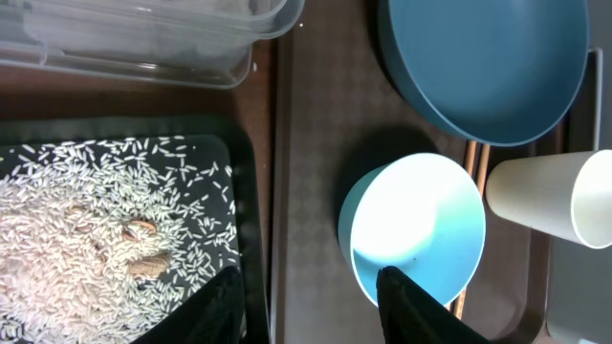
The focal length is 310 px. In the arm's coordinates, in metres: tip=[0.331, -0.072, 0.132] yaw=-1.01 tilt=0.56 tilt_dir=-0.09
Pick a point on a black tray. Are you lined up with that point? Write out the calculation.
Black tray: at (213, 130)
Where the gripper would land: (239, 215)
Error right in the picture ≈ -0.018 m
Error up in the picture ≈ 0.060 m
Picture right, in the arm's axes = (cos(yaw), sin(yaw)) = (cos(-1.01), sin(-1.01)) = (0.532, -0.847)
Picture up, in the arm's axes = (-sin(yaw), cos(yaw)) = (0.847, 0.532)
Move = error right × picture right + error up × picture up = -0.018 × (0.532, -0.847) + 0.060 × (0.847, 0.532) = (0.041, 0.047) m
Target = tip + move = (0.331, -0.072) + (0.041, 0.047) = (0.372, -0.025) m
Distance to move = √(0.041² + 0.047²) = 0.062 m
Lined up (within 0.02 m)? 0.062 ≥ 0.02, so no
